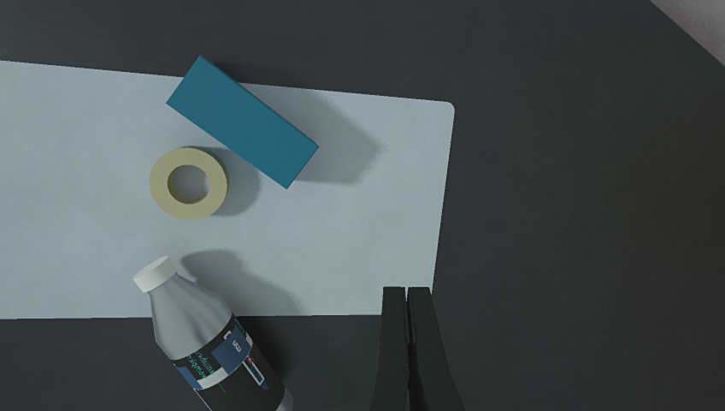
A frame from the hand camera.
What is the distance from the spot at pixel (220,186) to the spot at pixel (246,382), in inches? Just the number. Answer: 6.3
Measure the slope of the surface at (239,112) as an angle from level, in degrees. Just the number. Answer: 0
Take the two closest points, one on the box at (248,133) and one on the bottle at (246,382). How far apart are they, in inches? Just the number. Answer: 4.0
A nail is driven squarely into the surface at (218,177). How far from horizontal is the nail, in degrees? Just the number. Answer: 90
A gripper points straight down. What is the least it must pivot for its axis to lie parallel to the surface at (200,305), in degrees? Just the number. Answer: 33
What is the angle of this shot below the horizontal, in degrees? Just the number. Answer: 73
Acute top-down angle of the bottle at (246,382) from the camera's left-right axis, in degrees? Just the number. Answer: 62
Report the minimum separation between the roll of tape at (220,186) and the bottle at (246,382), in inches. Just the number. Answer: 1.2
